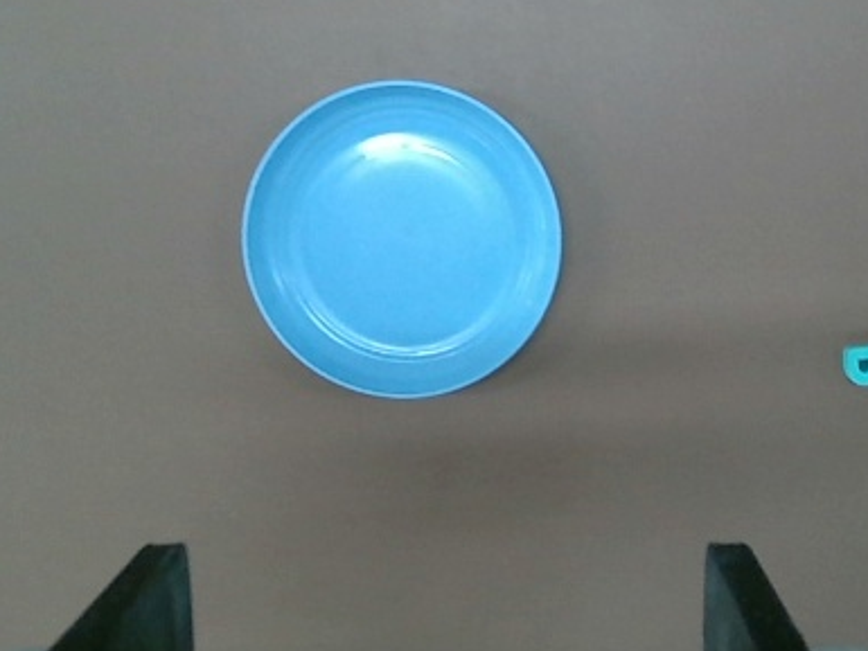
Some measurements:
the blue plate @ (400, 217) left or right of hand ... left
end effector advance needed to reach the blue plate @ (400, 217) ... 0.40 metres
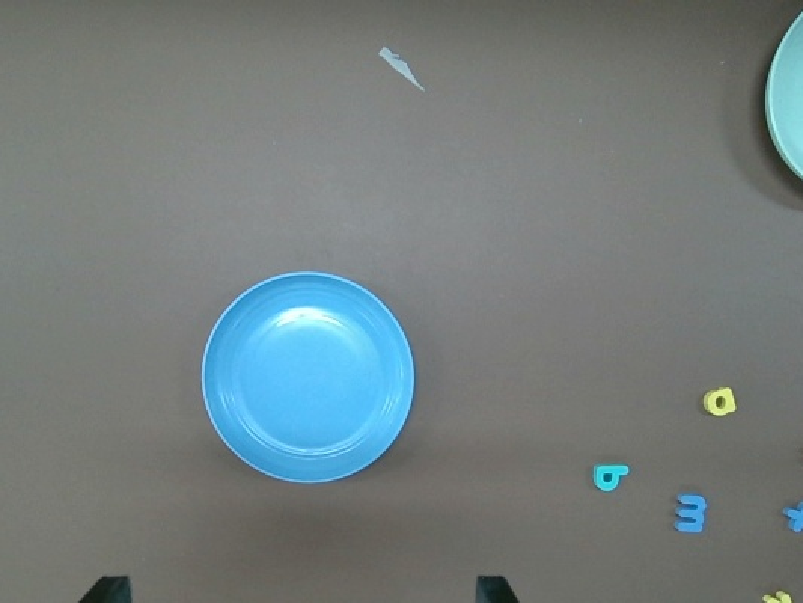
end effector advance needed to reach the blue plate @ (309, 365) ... 0.40 metres
